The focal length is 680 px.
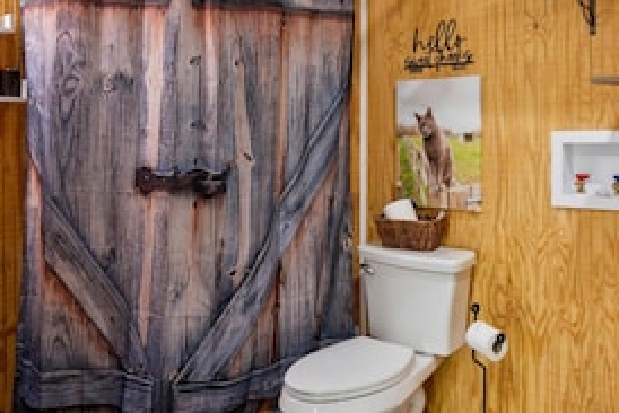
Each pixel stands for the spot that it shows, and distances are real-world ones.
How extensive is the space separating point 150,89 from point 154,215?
471mm

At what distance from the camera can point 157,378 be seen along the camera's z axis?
267 cm

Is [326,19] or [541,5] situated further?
[326,19]

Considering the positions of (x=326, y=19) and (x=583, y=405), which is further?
(x=326, y=19)

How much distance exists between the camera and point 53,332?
2.72 m

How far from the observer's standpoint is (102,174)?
104 inches

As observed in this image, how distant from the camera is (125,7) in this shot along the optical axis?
2.59 metres

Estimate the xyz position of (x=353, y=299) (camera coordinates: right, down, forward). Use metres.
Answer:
(0.20, 0.39, 2.93)

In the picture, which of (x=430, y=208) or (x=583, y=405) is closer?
(x=583, y=405)

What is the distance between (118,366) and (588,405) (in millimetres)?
1729

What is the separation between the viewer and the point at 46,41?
2.63 meters

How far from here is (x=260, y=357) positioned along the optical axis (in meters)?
2.76

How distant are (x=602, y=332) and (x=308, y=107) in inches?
55.6

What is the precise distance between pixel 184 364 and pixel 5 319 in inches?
34.3

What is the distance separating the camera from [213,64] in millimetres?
2588

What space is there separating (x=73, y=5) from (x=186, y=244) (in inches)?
38.2

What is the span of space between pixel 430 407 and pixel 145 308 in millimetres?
1223

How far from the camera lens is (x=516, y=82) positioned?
2450 millimetres

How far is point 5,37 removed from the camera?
2.96 metres

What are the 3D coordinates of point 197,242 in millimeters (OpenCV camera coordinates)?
(-405, 127, 2657)

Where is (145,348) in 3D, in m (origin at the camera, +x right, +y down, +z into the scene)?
(-0.59, 0.52, 2.67)
